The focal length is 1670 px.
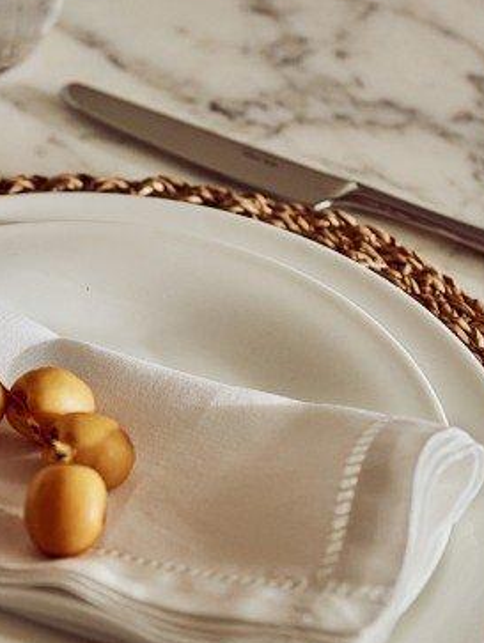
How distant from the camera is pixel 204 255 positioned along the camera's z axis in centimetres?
80

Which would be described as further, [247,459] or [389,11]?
[389,11]

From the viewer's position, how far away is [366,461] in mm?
653

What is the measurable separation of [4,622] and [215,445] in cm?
12

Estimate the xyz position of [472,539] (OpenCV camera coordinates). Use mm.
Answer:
(93, 88, 677)

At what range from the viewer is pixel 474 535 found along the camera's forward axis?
679mm

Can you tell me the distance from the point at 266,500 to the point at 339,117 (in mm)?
397

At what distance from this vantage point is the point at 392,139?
99 cm

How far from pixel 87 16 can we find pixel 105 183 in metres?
0.22

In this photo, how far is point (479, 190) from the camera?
3.13 feet

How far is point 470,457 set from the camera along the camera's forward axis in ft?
2.20

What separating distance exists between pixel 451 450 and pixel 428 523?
36 mm

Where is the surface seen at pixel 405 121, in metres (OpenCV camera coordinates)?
(0.10, -0.12, 1.00)

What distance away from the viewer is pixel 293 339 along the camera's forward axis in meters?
0.77

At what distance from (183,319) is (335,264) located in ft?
0.28

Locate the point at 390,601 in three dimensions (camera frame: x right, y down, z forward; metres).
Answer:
(0.05, 0.10, 0.59)

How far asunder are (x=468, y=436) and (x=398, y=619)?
0.09 metres

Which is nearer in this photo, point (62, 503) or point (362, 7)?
point (62, 503)

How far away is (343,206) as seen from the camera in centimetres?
92

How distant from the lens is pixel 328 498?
2.11 ft
